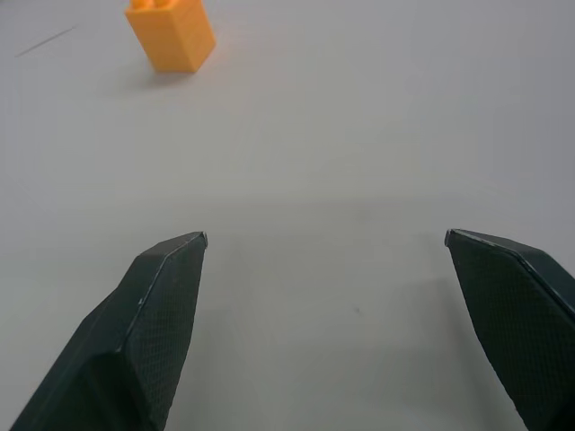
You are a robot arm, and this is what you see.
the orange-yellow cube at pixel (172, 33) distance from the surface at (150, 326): 0.187m
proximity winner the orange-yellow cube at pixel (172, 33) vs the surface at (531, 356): The surface at (531, 356)
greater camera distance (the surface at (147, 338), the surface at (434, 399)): The surface at (434, 399)
